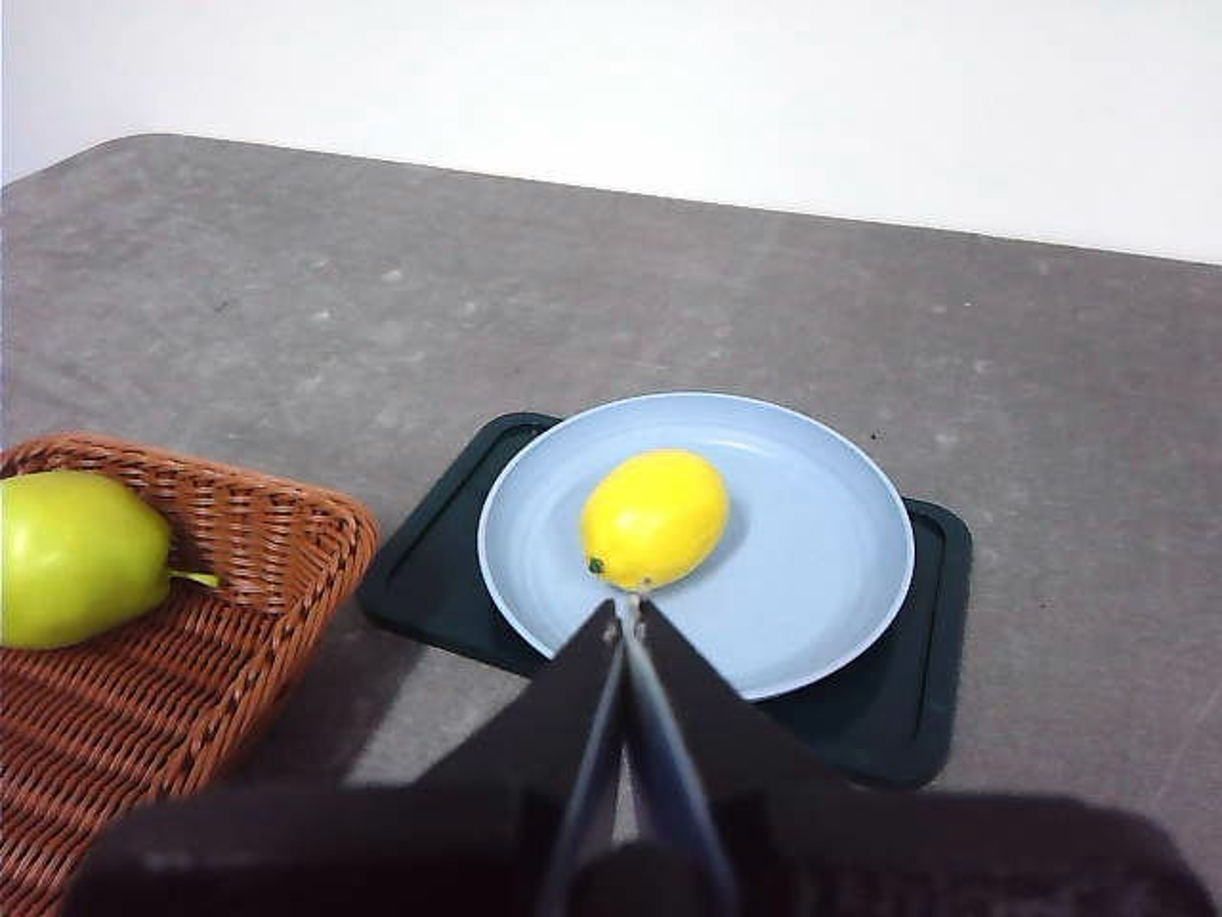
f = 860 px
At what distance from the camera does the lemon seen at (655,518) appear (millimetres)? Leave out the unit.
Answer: 363
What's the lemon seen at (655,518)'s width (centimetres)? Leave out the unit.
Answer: 7.1
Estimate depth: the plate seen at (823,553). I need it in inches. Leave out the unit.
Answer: 15.9
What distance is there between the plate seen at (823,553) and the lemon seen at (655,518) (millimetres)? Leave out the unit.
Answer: 92
